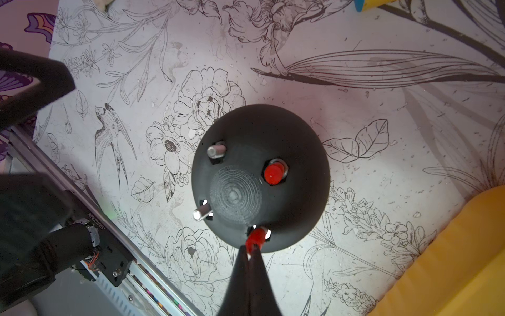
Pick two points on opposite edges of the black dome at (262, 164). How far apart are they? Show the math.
Actual span ≈ 8.0 cm
Edge pixels: (252, 227), (273, 105)
Span in the image = √((273 − 252)² + (227 − 105)²) = 124 px
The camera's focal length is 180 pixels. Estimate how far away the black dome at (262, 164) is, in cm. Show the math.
Distance from the camera = focal length × actual span / span in the image = 180 × 8.0 / 124 = 11.6 cm
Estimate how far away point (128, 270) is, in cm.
32.5
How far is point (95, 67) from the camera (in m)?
0.303
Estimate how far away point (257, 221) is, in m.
0.107
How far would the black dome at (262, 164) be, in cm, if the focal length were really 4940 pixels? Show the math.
Distance from the camera = focal length × actual span / span in the image = 4940 × 8.0 / 124 = 318.7 cm
